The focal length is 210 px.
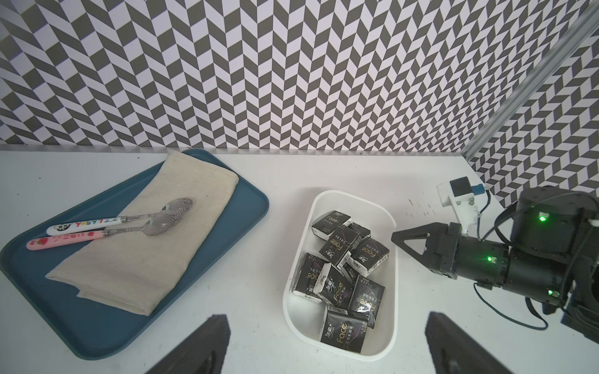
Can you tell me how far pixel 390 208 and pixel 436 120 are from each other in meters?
0.299

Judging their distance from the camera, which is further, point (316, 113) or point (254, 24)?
point (316, 113)

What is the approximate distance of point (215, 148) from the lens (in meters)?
0.489

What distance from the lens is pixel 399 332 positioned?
0.245 feet

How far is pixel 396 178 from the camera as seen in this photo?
57.9 cm

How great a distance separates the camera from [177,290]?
31.3cm

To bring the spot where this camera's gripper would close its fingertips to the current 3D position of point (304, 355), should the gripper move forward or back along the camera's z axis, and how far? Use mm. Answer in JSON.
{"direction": "forward", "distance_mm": 208}

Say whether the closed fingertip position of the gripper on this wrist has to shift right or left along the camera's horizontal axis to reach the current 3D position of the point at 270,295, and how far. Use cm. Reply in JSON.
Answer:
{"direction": "left", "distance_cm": 6.4}

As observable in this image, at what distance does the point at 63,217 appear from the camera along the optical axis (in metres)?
0.329

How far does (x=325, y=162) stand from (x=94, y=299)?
1.569 feet

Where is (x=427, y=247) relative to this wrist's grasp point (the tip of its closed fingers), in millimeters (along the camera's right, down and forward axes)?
(170, 23, 208)

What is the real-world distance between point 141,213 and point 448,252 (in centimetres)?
48.8

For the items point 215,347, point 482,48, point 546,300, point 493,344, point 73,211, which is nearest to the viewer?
point 215,347

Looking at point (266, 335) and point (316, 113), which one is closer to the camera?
point (266, 335)

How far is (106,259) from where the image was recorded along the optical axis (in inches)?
12.15

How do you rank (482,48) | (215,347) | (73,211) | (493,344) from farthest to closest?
(482,48)
(493,344)
(73,211)
(215,347)

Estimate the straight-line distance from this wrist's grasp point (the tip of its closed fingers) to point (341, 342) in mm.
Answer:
248

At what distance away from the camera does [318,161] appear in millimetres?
546

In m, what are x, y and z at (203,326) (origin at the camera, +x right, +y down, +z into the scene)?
(-0.042, 0.049, 0.081)

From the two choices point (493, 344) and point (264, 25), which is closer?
point (264, 25)

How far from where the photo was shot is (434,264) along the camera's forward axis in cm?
29.5

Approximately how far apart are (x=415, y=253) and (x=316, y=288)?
0.158 meters

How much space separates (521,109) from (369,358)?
0.751 m

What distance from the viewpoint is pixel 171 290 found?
31.0cm

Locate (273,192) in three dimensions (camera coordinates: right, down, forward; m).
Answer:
(-0.078, -0.003, 0.457)

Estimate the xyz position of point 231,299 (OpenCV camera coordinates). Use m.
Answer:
(-0.121, 0.154, 0.324)

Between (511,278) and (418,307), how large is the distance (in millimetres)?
165
